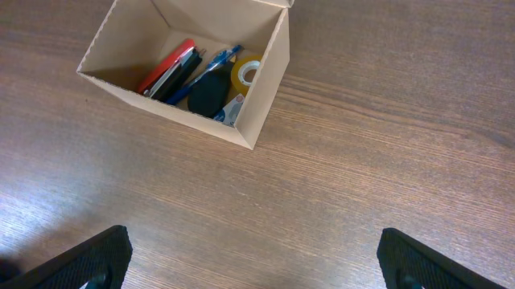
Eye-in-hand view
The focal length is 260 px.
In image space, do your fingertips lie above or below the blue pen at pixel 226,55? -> below
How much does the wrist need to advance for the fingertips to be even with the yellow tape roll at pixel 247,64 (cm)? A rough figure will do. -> 28
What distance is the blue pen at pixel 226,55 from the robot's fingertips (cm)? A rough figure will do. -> 31
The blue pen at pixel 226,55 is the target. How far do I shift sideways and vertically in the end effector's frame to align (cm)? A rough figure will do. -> 4 to the left / 3 up
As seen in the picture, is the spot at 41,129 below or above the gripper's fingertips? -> above
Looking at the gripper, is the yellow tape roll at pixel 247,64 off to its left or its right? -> left
